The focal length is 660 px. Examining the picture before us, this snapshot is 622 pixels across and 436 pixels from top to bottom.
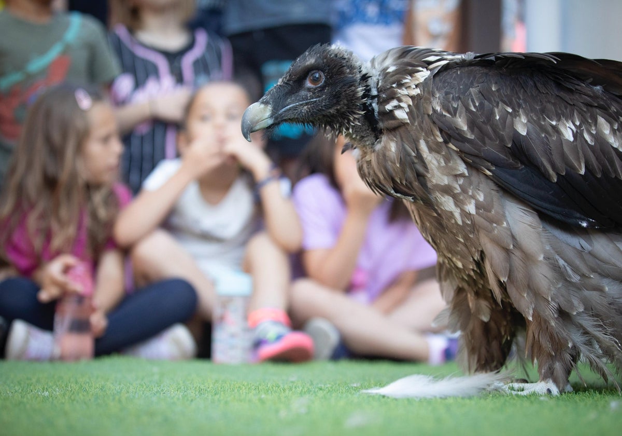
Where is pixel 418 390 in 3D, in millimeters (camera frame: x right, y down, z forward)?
(348, 560, 2143)

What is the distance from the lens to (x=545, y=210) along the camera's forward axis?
2400 millimetres

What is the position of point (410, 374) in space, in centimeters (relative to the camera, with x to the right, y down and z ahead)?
(48, 75, 318)

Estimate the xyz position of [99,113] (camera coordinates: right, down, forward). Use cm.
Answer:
(-140, -69, 436)

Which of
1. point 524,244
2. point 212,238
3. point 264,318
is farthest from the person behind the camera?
point 212,238

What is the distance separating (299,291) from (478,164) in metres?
2.04

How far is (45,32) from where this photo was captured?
4867 millimetres

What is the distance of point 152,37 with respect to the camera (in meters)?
5.19

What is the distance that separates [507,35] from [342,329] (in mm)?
3003

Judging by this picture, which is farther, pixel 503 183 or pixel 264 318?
pixel 264 318

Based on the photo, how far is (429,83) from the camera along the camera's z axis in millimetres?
2480

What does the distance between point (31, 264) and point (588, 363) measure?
3166 mm

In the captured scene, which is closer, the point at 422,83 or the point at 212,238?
the point at 422,83

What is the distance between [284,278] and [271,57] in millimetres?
1860

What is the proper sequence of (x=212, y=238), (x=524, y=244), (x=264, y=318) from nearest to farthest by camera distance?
(x=524, y=244), (x=264, y=318), (x=212, y=238)

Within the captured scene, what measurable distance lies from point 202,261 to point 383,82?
2.31 meters

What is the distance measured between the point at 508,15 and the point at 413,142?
11.9 feet

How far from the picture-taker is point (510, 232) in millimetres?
2357

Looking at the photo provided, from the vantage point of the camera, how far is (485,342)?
2844 mm

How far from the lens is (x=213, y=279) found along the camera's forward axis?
4.36m

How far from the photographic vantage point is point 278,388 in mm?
2371

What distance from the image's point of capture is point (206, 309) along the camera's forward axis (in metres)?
4.16

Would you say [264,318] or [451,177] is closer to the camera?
[451,177]
